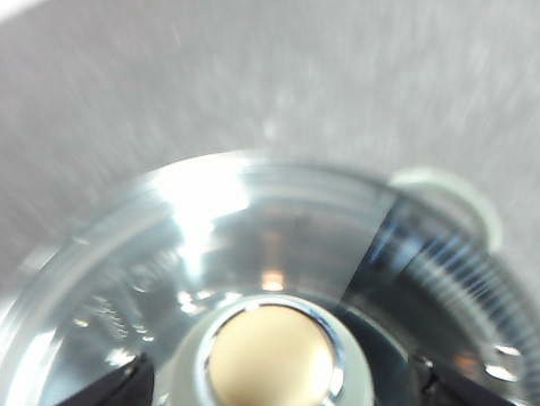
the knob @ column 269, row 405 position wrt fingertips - 3 millimetres to the left / 22 millimetres down / 15 millimetres forward
